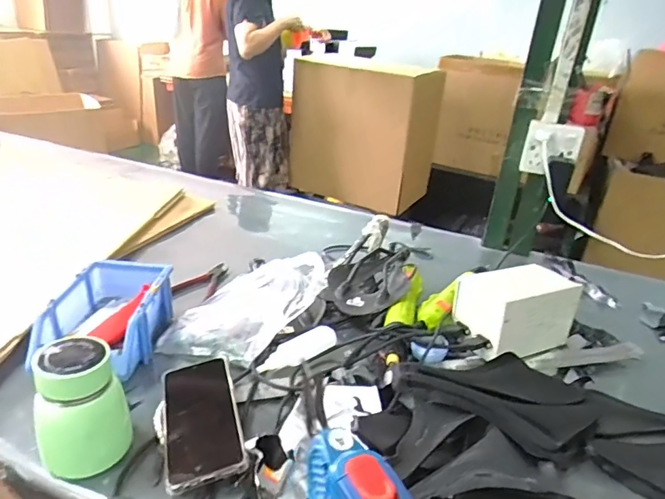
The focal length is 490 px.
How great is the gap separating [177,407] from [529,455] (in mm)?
382

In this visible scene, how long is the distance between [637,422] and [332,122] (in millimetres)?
1904

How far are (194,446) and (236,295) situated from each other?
0.224m

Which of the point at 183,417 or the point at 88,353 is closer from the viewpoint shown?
the point at 88,353

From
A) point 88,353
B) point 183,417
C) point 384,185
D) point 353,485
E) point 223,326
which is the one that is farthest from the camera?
point 384,185

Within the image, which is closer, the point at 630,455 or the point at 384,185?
the point at 630,455

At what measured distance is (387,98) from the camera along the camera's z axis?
2062mm

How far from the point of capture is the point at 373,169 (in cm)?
223.6

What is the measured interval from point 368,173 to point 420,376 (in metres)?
1.771

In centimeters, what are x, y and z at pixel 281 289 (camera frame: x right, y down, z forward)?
(-6.7, 5.2, 63.7)

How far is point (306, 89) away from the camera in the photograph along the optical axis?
7.507 ft

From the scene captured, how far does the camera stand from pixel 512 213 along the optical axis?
0.990 metres

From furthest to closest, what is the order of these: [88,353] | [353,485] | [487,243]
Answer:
[487,243]
[88,353]
[353,485]

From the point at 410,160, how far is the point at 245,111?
81.0cm

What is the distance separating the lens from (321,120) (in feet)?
7.534

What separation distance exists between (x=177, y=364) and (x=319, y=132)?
6.013 feet

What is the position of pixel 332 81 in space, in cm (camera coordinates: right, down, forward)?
(0.2, -75.2, 217.7)

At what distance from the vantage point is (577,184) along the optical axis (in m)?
2.335

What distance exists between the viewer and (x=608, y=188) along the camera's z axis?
253.5cm

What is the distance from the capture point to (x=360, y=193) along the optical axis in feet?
7.585

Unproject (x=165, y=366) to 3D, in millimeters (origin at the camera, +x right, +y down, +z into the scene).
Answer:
(-221, 155, 646)

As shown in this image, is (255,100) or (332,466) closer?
(332,466)

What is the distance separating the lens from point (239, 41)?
6.705ft
